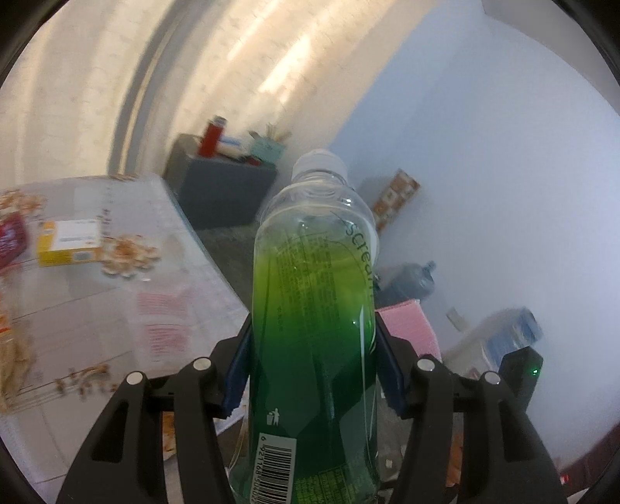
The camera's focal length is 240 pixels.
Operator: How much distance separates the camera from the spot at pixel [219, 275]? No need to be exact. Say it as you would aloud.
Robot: Three hundred eighty-six millimetres.
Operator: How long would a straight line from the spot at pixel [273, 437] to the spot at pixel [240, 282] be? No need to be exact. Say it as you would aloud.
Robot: One thousand eighteen millimetres.
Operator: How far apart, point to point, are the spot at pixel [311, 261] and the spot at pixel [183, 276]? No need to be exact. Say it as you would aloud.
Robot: Three hundred eighteen millimetres.
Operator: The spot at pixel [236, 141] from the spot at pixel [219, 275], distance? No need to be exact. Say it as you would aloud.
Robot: Nine hundred thirty-eight millimetres.
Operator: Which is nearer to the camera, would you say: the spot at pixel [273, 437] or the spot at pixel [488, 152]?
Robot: The spot at pixel [273, 437].
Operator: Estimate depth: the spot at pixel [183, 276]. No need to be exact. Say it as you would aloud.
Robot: Three hundred thirty-eight millimetres.
